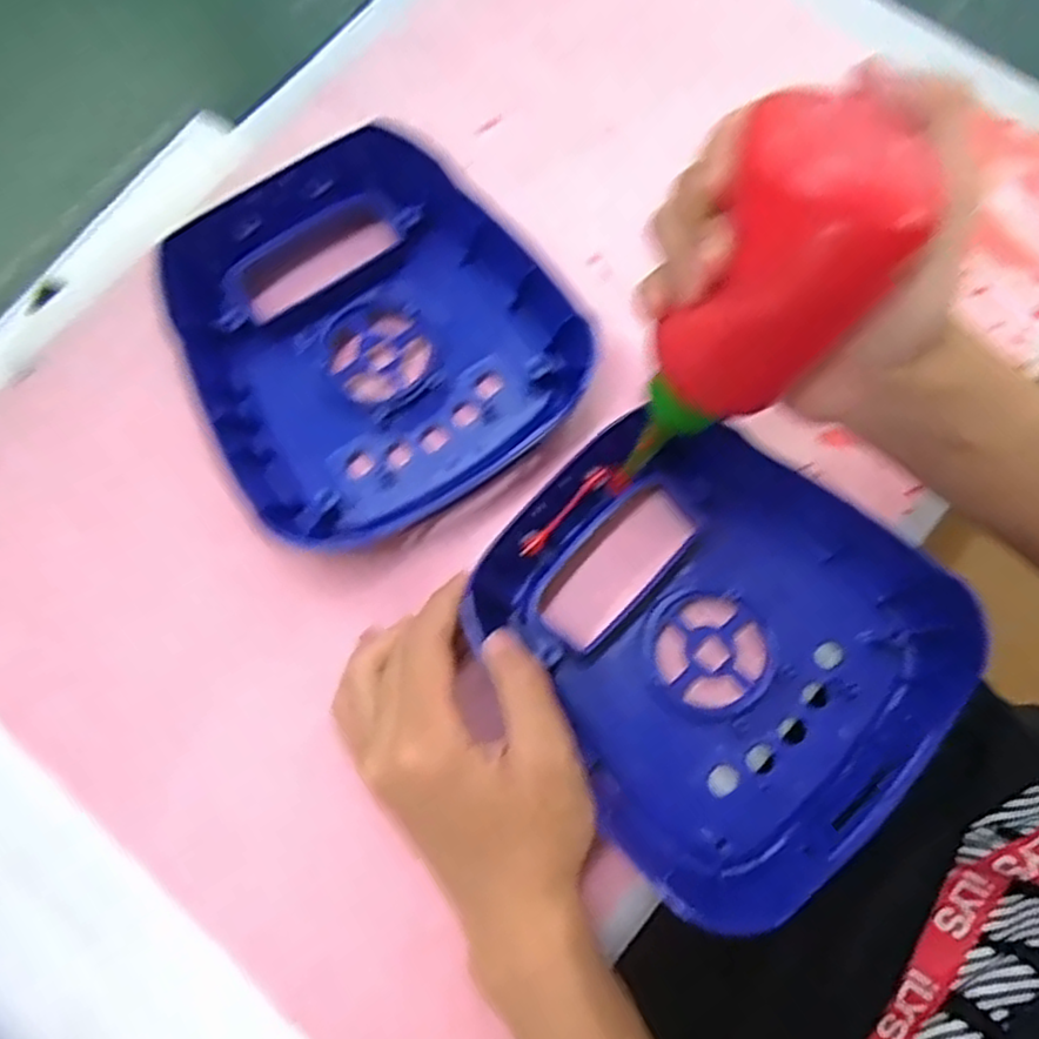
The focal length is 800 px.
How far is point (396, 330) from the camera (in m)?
0.35
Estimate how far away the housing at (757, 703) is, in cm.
33.1
